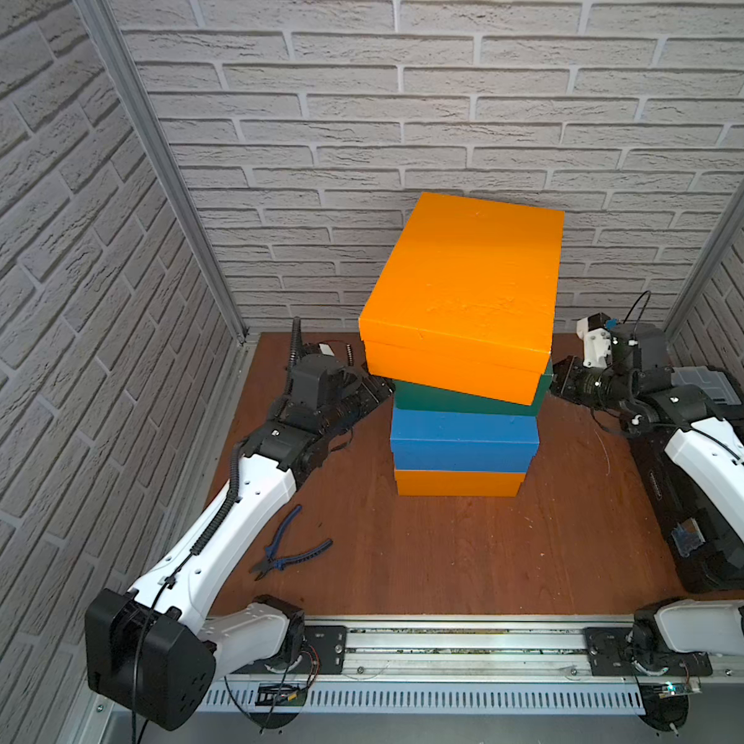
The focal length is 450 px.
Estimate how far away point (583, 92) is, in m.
0.809
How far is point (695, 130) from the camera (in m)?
0.867
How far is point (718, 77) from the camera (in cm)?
79.1
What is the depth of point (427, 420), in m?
0.768
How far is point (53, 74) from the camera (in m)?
0.644
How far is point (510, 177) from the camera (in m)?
0.944
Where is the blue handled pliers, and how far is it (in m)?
(260, 570), 0.831 m
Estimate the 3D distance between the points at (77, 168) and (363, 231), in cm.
52.3
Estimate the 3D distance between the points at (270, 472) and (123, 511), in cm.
49.0
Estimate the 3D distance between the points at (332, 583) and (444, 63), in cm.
94.7
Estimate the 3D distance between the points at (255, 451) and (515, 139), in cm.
75.1
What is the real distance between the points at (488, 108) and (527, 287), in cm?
42.3
